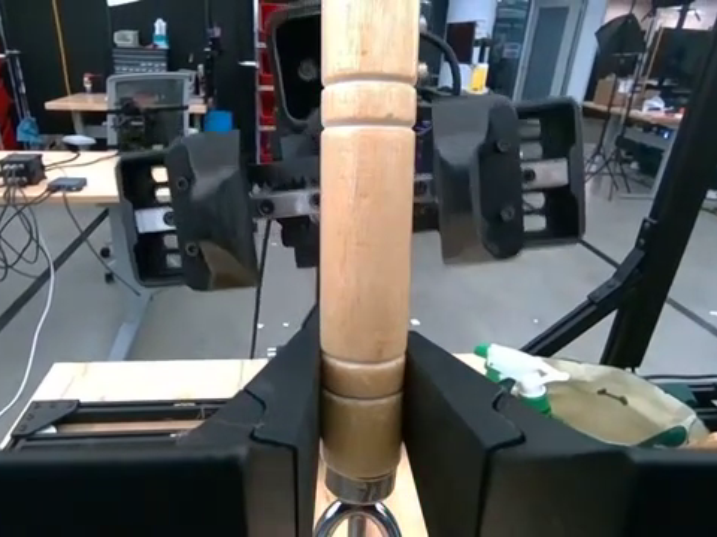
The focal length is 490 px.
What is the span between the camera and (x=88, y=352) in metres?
2.04

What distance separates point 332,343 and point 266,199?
0.11 m

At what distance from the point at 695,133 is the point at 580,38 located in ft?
18.66

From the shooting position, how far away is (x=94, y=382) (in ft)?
2.13

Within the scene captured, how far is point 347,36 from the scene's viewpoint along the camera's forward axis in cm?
8.2

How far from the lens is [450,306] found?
2.73m

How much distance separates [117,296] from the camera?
249.5cm

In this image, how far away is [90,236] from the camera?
3072mm

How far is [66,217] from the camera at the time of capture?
10.939 ft

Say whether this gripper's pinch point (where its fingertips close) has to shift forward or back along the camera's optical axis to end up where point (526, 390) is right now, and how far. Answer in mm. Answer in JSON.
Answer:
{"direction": "forward", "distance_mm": 400}

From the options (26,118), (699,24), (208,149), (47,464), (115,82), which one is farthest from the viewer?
(699,24)

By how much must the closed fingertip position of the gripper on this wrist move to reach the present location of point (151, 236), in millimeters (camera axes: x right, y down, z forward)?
(-86, -33, 84)

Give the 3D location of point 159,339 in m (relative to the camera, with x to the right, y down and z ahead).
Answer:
(-0.927, 0.330, 2.168)

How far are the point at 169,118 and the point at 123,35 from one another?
5.906ft

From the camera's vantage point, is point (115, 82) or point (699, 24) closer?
point (115, 82)

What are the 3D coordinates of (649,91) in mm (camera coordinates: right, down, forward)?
(2891, -1770, 5082)

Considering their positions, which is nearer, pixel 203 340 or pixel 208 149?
pixel 208 149

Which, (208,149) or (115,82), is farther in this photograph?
(115,82)

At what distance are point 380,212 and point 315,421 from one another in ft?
0.12

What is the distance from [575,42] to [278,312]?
4713 mm

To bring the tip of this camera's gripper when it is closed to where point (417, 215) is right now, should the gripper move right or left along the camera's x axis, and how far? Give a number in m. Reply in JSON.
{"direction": "right", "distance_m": 0.023}

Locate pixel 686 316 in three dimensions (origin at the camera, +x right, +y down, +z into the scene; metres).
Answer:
(1.841, 0.275, 2.874)

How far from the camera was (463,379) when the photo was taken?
0.08 m

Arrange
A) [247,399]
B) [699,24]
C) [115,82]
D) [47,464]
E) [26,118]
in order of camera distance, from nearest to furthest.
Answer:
[47,464]
[247,399]
[115,82]
[26,118]
[699,24]

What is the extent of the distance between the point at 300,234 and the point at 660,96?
5963 mm

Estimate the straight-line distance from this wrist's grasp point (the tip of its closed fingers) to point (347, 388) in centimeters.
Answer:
1.9

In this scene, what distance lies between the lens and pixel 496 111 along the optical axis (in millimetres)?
171
